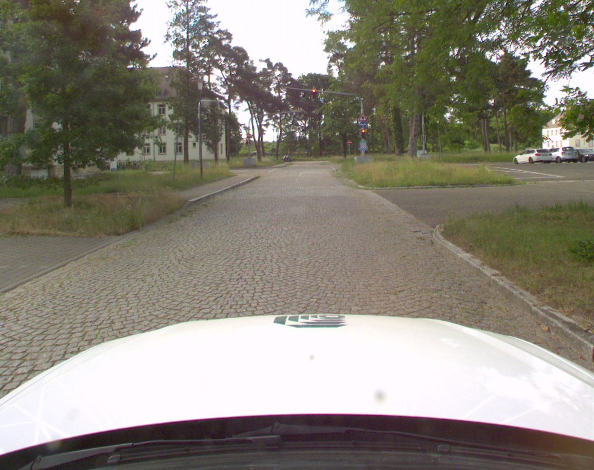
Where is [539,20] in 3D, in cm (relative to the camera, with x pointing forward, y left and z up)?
(451, -275, 236)

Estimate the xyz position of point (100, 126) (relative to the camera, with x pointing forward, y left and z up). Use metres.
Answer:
(10.88, 4.97, 2.73)

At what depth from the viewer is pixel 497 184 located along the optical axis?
1819 centimetres

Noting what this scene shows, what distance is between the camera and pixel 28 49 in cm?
938

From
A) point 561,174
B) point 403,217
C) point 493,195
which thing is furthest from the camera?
point 561,174

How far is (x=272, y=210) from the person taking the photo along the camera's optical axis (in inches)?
461

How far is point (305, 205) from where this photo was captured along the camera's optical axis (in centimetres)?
1277

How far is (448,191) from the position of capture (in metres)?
16.1

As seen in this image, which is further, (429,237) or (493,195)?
(493,195)

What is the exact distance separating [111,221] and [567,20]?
9.29 metres

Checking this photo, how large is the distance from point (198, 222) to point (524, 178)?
17204mm

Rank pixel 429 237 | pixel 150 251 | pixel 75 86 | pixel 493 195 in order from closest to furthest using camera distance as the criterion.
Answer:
pixel 150 251
pixel 429 237
pixel 75 86
pixel 493 195

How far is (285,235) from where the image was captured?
8.27 m

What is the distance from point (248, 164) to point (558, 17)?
5113 centimetres

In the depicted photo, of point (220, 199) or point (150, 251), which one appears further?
point (220, 199)

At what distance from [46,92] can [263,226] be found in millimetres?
7395

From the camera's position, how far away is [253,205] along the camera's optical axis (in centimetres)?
1297

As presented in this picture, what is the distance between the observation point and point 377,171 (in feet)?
71.2

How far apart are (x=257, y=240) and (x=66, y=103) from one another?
6.72m

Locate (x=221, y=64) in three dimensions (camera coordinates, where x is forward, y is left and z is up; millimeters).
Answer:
(58538, 10597, 23585)

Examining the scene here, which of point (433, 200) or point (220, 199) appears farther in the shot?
point (220, 199)

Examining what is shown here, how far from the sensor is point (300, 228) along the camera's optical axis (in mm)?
9114

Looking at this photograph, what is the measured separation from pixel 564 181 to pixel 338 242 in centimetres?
1576
